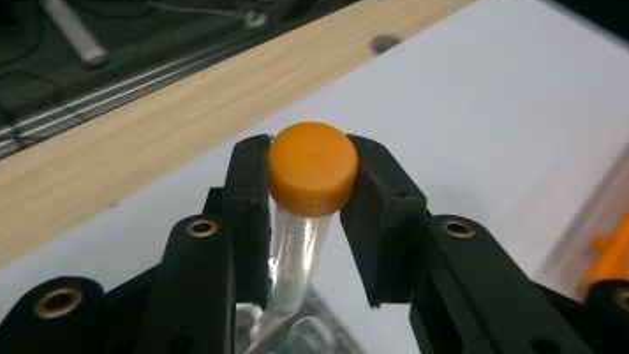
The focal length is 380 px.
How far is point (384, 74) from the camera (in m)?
0.389
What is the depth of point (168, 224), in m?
0.267
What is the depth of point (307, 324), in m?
0.170
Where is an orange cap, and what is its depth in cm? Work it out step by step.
Pixel: (310, 150)
Edges: (312, 122), (312, 215)
Apparent size = 215 − 122 = 93 px
Physical size ≈ 2.3 cm
Depth = focal length × physical size / apparent size = 380 × 2.3 / 93 = 9.4 cm
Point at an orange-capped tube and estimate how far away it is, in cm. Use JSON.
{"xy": [621, 265], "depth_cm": 25.3}
